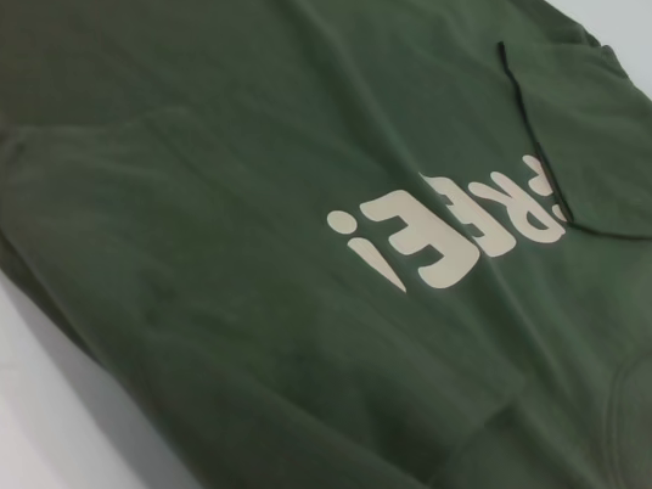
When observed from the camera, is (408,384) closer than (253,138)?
Yes

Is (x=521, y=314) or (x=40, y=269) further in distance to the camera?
(x=521, y=314)

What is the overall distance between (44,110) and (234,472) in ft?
0.56

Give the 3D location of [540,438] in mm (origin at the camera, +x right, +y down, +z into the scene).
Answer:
(79, 71, 272)

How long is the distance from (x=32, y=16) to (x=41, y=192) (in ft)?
0.39

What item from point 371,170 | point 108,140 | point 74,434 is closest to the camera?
point 74,434

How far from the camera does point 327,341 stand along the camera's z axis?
26.4 cm

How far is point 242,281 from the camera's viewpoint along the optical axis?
0.27m

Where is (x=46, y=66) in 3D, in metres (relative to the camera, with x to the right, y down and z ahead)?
(-0.119, -0.076, 0.320)

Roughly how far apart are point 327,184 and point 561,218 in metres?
0.13

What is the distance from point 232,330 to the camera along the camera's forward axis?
0.25 m

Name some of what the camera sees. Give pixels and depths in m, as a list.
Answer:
- shirt (245,151): 0.328 m

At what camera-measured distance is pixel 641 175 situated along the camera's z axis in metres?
0.45

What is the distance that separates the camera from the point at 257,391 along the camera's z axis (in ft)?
0.76

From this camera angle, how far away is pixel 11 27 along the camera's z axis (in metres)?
0.33

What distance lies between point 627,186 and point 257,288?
10.22 inches

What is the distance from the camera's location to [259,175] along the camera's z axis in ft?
1.05

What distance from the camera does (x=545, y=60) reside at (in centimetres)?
51.1
